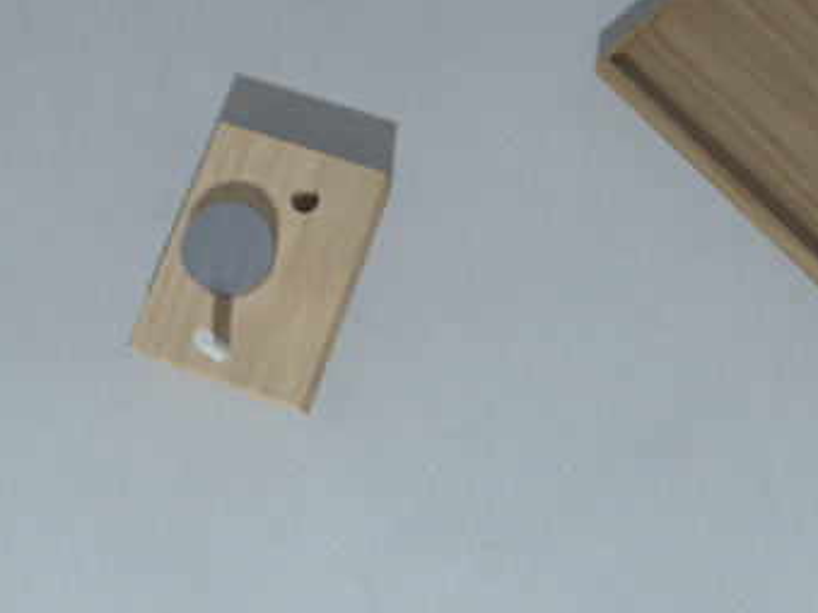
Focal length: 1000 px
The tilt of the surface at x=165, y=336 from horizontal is 0°.
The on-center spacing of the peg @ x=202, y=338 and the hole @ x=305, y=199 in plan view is 0.05m.
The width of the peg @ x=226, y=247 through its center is 0.03m.
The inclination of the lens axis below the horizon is 78°.
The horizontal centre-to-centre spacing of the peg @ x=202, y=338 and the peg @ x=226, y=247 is 0.03m.
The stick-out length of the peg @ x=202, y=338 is 0.02m.
